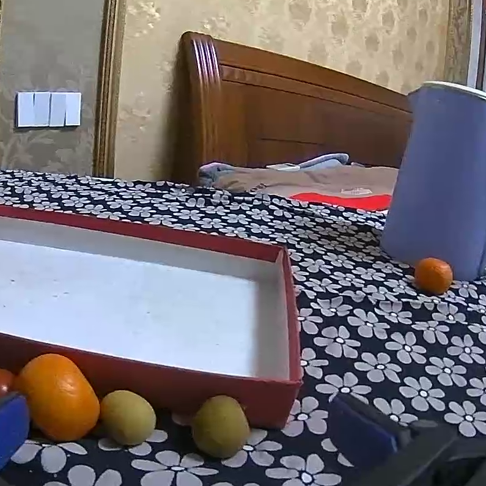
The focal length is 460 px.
Two claims: the blue jug is to the left of the kiwi-like fruit at (x=221, y=426), or the blue jug is to the right of the kiwi-like fruit at (x=221, y=426), from the camera's view. Which direction appears in the false claim: right or left? Left
Drawing a vertical divider line midway between the blue jug and the kiwi-like fruit at (x=221, y=426), which side of it is the blue jug on, right or left? Right
If the robot shifts sideways to the camera's left, does it go toward or away from the small tangerine at (x=433, y=274)? Away from
The small tangerine at (x=433, y=274) would fall on which page of a book spread, left or right, if the image is printed mirrored? Left
